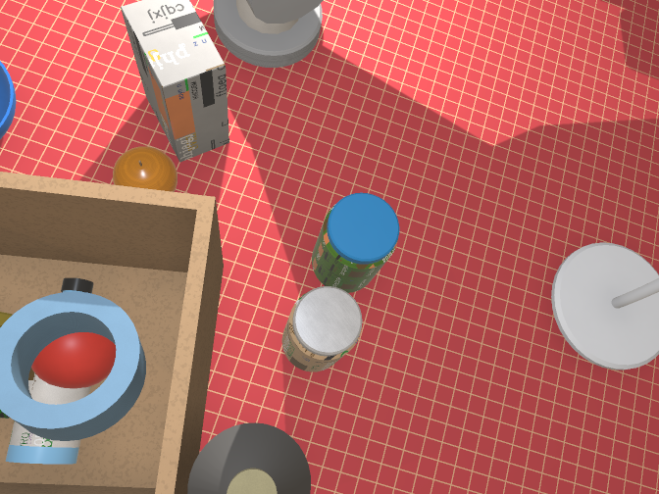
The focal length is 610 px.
Query: Which is the closer of the two, the spot at pixel (126, 131) or the jar located at (322, 328)?
Result: the jar located at (322, 328)
Query: In terms of distance from the camera, by what margin does the spot at pixel (497, 45) exceed the box located at (179, 74)?
Result: 27.5 centimetres
Query: closer to camera: the spot at pixel (140, 417) or the spot at pixel (134, 372)?
Result: the spot at pixel (134, 372)
Query: What is the depth value of the spot at pixel (177, 151)?
Result: 73.0 centimetres
Query: Where along the depth axis is the spot at pixel (369, 250), counting from the camera?
Result: 61.0 centimetres
Query: Give me the depth of the spot at pixel (602, 379).
Result: 74.6 centimetres
Query: How far do you reckon the spot at pixel (369, 250) is from the jar located at (322, 328)?
Result: 9.4 centimetres
Query: I need the actual distance from the spot at pixel (140, 417) to the box located at (179, 74), not the on-screen one.
Result: 36.1 centimetres
